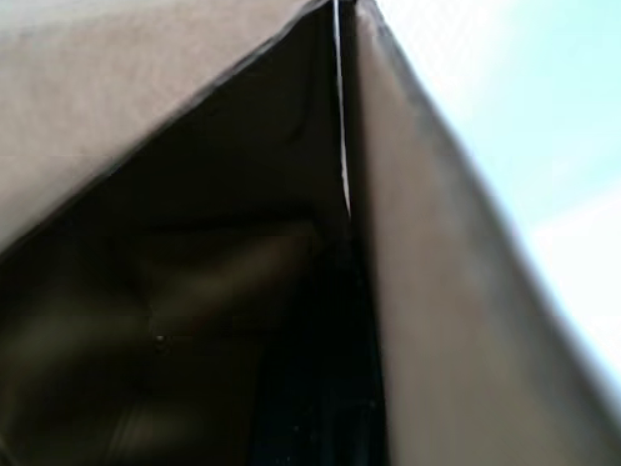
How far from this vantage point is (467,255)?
0.176 feet

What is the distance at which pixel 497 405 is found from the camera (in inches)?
1.86

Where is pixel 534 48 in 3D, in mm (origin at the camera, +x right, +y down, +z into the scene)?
(65, -54, 139)

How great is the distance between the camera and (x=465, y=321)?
53mm

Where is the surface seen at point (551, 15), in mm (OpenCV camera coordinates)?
(69, -62, 137)

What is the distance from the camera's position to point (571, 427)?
0.134 feet

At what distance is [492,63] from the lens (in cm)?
14.0

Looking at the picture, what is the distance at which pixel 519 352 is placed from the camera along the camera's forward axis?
4.6 centimetres

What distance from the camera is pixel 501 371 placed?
47 millimetres

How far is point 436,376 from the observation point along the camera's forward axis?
6.0 cm

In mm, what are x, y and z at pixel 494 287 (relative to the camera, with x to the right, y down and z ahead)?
(19, 6, 50)

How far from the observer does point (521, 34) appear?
0.138 meters
